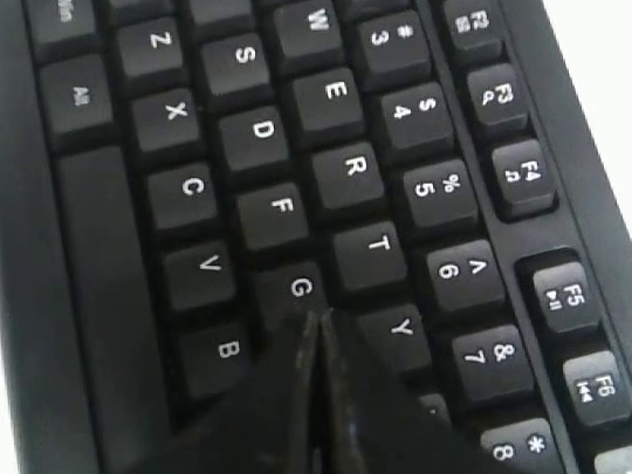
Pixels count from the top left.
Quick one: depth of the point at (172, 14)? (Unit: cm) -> 14.0 centimetres
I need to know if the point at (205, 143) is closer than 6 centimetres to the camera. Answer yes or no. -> no
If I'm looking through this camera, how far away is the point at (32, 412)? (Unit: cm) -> 12.9 centimetres
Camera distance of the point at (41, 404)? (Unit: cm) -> 12.9 centimetres
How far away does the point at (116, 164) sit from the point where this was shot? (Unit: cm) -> 13.3 centimetres
